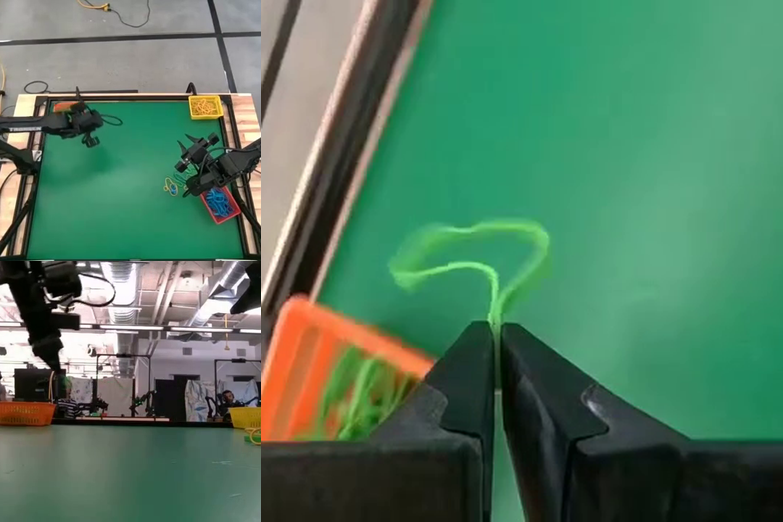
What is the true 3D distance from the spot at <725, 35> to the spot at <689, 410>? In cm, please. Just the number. 16.8
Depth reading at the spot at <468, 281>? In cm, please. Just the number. 26.0
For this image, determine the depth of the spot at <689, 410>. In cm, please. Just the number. 21.4
